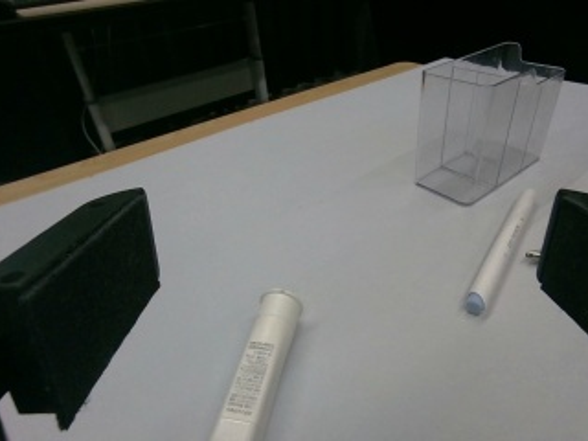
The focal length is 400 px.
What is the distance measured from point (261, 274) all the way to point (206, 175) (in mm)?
173

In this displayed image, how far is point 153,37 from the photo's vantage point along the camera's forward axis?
1.933 m

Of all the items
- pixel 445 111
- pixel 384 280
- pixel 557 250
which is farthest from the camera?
pixel 445 111

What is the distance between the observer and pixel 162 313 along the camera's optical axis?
0.889 ft

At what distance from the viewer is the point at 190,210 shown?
373 millimetres

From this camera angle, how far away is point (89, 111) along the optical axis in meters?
1.611

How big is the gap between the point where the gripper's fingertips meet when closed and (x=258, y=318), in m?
0.135

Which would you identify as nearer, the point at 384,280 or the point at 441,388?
the point at 441,388

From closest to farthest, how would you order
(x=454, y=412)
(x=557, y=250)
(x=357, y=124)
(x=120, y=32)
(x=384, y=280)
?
(x=557, y=250), (x=454, y=412), (x=384, y=280), (x=357, y=124), (x=120, y=32)

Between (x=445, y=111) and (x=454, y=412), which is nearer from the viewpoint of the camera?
(x=454, y=412)

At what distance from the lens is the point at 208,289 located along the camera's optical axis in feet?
0.933

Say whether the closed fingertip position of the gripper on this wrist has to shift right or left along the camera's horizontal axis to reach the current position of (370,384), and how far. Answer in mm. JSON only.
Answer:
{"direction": "right", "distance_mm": 24}

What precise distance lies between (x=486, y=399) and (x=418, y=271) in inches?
3.86

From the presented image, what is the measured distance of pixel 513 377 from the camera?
7.96 inches

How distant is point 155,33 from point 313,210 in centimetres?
192.8

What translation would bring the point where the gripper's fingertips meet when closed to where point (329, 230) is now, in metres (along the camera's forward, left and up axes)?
(0.215, -0.013, -0.006)

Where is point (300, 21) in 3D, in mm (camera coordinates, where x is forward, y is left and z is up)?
(2505, -43, 1255)

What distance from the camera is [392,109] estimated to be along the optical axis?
1.719ft

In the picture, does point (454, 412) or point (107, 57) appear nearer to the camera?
point (454, 412)

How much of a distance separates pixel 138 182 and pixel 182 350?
9.31 inches

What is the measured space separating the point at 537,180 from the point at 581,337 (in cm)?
17.9

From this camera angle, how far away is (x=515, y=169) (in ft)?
1.153

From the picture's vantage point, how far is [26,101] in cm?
156.9

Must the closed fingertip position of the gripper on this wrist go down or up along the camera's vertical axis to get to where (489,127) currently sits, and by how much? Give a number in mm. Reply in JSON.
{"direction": "up", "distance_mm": 72}

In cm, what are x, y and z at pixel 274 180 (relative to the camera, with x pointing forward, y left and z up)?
(40.1, 1.9, 3.9)

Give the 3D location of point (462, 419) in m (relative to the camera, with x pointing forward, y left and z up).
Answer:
(0.188, -0.082, -0.097)

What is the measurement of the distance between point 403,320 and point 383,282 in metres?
0.036
